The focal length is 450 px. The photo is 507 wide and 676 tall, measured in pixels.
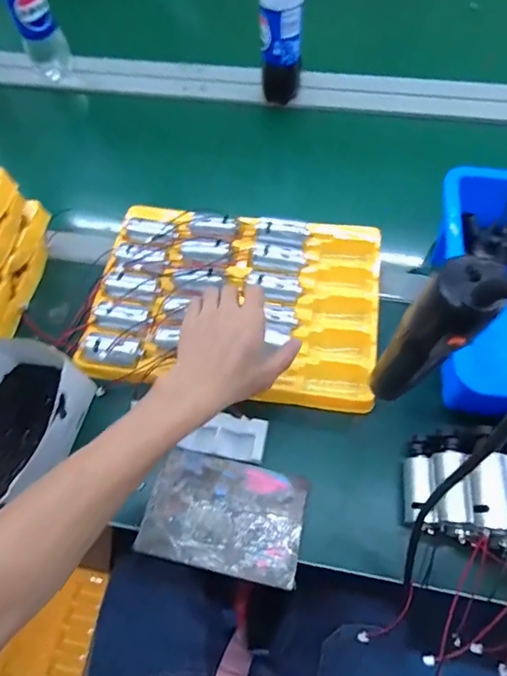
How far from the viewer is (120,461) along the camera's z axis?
0.316 metres

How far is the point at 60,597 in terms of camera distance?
0.919m

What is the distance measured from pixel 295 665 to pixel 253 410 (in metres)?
0.296

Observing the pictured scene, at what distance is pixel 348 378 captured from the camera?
1.613ft

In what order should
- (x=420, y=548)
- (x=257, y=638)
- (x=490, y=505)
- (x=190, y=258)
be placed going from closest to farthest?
(x=490, y=505)
(x=420, y=548)
(x=190, y=258)
(x=257, y=638)

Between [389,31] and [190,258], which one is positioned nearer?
[190,258]

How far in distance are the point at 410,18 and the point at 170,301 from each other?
3.250ft

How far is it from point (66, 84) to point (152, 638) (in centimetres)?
86.5

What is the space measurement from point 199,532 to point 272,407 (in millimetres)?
145

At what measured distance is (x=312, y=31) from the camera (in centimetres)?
105.8

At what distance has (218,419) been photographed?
45.5 cm

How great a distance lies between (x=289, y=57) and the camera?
64.1cm

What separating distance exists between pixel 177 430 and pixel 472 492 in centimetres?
24.1

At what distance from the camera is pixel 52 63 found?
800mm

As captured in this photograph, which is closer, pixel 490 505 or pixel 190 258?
pixel 490 505

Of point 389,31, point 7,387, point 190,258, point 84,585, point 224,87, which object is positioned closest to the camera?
point 7,387

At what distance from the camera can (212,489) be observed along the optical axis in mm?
438

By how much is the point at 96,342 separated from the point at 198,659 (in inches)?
14.73

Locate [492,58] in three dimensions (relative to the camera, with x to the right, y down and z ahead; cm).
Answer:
(56.2, -65.7, 105.7)

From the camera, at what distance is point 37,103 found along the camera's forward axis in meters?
0.826

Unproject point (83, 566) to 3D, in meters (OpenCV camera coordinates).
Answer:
(-0.366, 0.492, 0.968)

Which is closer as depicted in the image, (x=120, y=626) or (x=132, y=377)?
(x=132, y=377)

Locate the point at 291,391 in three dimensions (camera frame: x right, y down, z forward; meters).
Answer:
(0.039, 0.056, 0.467)
